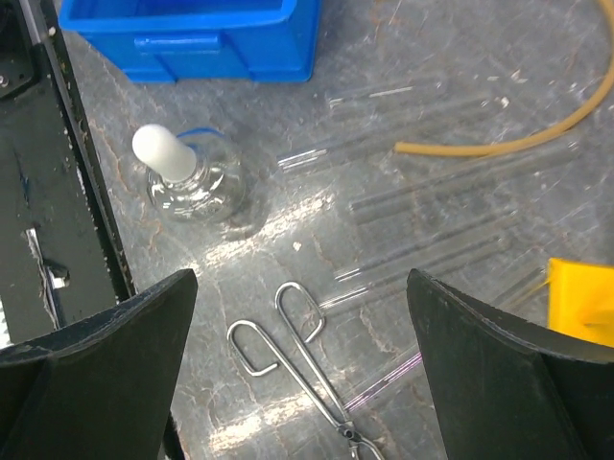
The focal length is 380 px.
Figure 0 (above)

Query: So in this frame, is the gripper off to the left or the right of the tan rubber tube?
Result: left
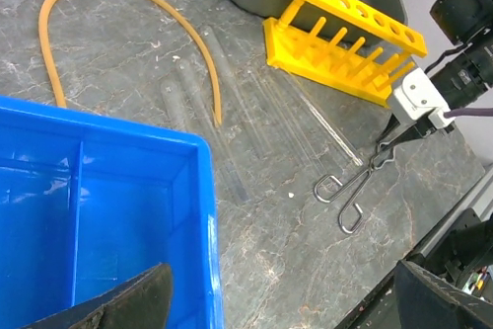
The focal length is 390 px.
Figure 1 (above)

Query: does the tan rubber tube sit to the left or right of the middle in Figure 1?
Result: left
